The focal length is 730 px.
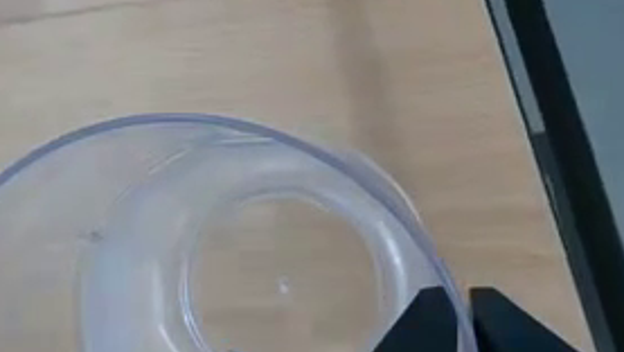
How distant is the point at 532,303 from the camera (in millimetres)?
208

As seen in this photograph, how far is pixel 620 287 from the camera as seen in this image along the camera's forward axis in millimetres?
183

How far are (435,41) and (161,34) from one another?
86mm

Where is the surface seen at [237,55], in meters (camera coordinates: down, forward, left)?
(-0.037, 0.232, 0.022)

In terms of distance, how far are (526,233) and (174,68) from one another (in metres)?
0.118

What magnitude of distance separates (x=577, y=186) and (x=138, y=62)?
13.5cm

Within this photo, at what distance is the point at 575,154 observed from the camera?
0.627ft

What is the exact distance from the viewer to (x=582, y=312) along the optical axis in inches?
8.17

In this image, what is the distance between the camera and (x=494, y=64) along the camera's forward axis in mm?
232

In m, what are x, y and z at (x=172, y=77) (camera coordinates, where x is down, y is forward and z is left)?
(-0.029, 0.229, 0.041)

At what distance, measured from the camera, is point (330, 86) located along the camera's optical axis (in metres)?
0.229

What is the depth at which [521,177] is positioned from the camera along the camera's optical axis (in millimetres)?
221

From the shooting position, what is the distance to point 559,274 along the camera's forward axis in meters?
0.211

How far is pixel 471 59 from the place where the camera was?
9.16 inches

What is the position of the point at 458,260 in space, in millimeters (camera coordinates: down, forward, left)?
(25, 212, -44)
